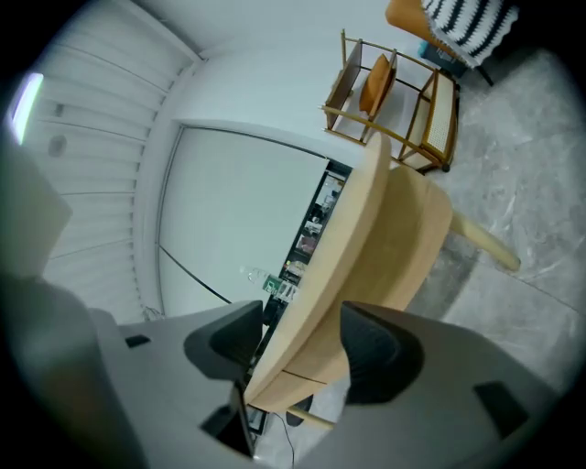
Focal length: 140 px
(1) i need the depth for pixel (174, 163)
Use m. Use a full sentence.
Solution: Pixel (174, 163) appears at a camera distance of 1.359 m.
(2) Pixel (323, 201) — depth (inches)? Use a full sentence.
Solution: Relative to the camera, pixel (323, 201) sits at a depth of 50.7 in.
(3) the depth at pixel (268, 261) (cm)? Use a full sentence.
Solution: Relative to the camera, pixel (268, 261) sits at a depth of 124.8 cm.
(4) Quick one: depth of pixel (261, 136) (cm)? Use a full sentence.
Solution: The range from the camera to pixel (261, 136) is 109.5 cm.
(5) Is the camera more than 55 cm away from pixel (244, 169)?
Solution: yes
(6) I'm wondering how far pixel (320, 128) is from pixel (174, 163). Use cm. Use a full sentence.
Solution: The Euclidean distance from pixel (174, 163) to pixel (320, 128) measures 186.7 cm.
